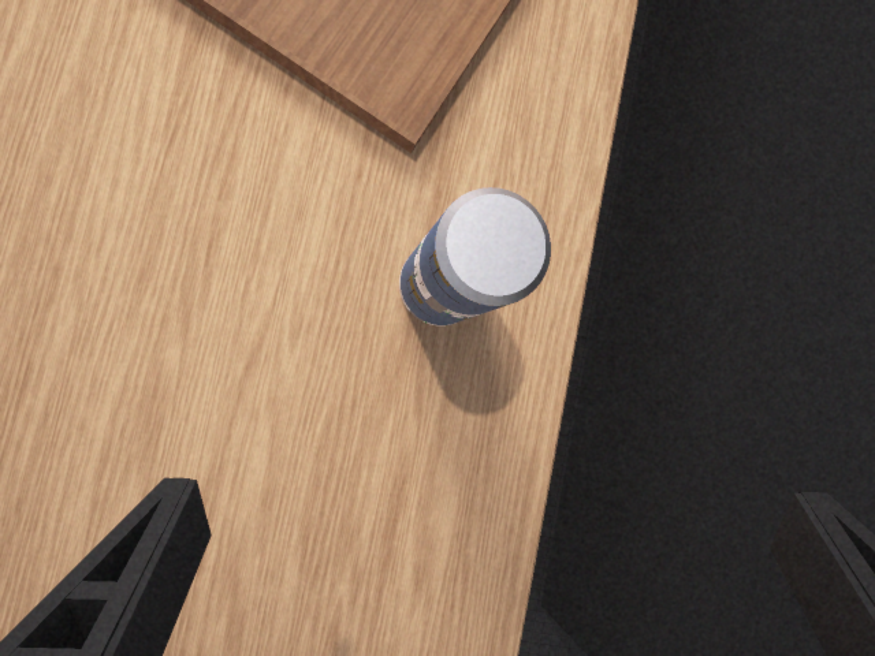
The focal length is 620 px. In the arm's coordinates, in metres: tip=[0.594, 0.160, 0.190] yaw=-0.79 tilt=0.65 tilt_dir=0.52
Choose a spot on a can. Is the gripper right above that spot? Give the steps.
Can: at (476, 258)
Where the gripper would land if lowered straight down: (372, 413)
Error right in the picture ≈ 0.032 m
Error up in the picture ≈ 0.075 m
Picture right, in the arm's axes = (cos(yaw), sin(yaw)) = (cos(-0.79), sin(-0.79)) = (0.704, -0.710)
Picture up, in the arm's axes = (-sin(yaw), cos(yaw)) = (0.710, 0.704)
Move = error right * picture right + error up * picture up = 0.032 * (0.704, -0.710) + 0.075 * (0.710, 0.704) = (0.076, 0.030) m
Goal = tip + move = (0.594, 0.160) + (0.076, 0.030) = (0.670, 0.190) m
Length of the move = sqrt(0.076^2 + 0.030^2) = 0.082 m
Lined up (within 0.02 m)? 0.082 >= 0.02, so no
